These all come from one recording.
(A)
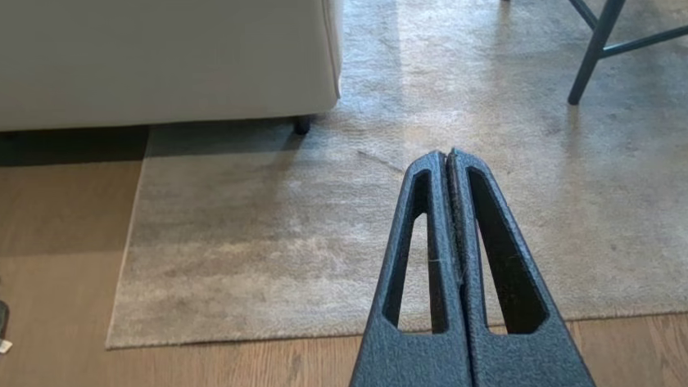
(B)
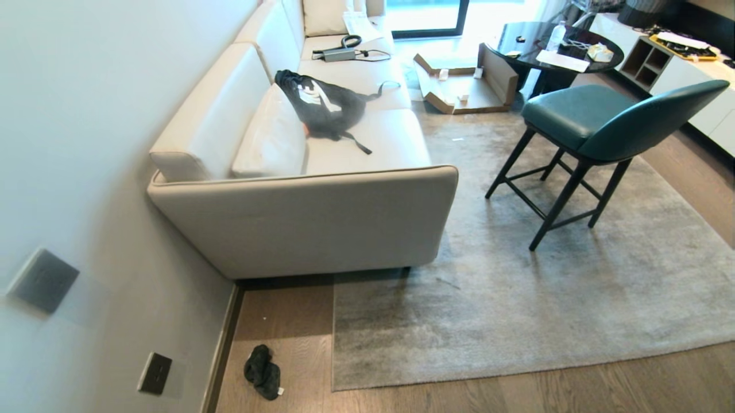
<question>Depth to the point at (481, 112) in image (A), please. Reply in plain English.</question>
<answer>The camera is separated from the point at (481, 112) in image (A) by 1156 millimeters.</answer>
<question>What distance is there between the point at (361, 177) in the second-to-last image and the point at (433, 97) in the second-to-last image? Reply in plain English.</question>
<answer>Taking depth into account, the point at (361, 177) in the second-to-last image and the point at (433, 97) in the second-to-last image are 261 millimeters apart.</answer>
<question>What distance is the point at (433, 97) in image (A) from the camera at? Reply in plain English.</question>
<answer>The picture puts the point at (433, 97) in image (A) at a depth of 1188 millimeters.</answer>
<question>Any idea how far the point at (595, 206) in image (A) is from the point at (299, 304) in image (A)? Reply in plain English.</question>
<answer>The point at (595, 206) in image (A) and the point at (299, 304) in image (A) are 616 millimeters apart.</answer>
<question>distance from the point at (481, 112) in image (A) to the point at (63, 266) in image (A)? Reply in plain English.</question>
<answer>The direct distance between the point at (481, 112) in image (A) and the point at (63, 266) in image (A) works out to 905 millimeters.</answer>
